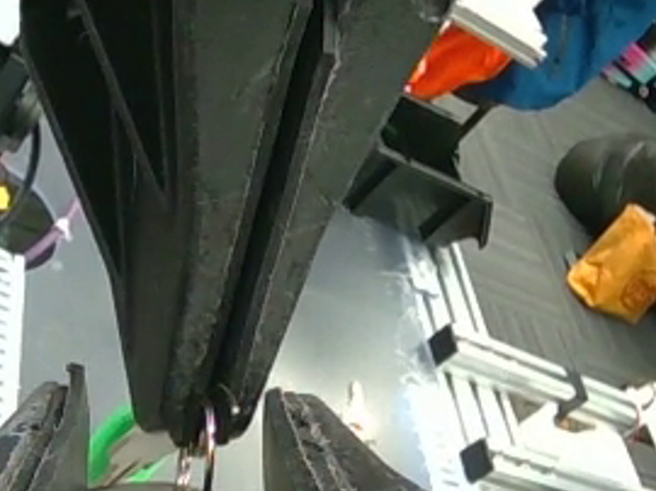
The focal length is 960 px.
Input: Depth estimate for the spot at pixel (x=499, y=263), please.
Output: I'd say 288.1 centimetres.
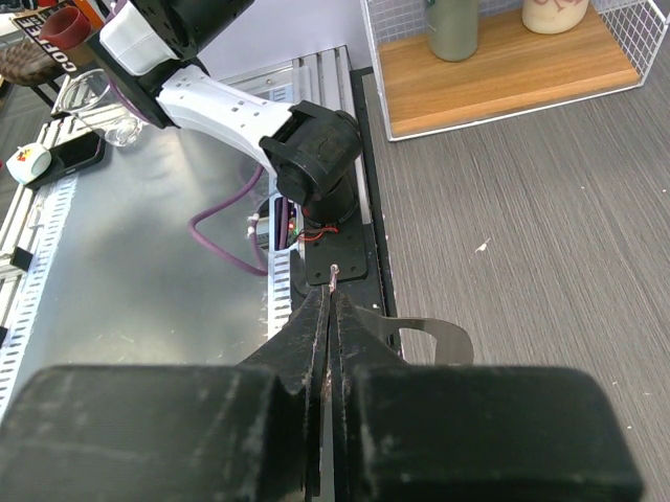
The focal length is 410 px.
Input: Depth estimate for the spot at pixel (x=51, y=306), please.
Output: I'd say 54.4 centimetres.
